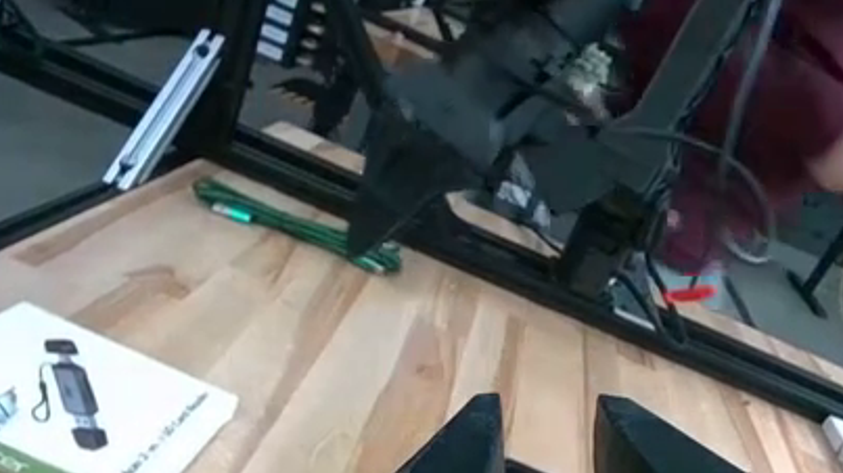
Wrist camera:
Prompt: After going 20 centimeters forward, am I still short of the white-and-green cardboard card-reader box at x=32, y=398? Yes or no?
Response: no

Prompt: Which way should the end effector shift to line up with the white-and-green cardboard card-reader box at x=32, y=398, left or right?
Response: left

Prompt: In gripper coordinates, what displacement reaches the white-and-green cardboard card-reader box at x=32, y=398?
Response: left 20.9 centimeters, down 8.0 centimeters and forward 16.0 centimeters

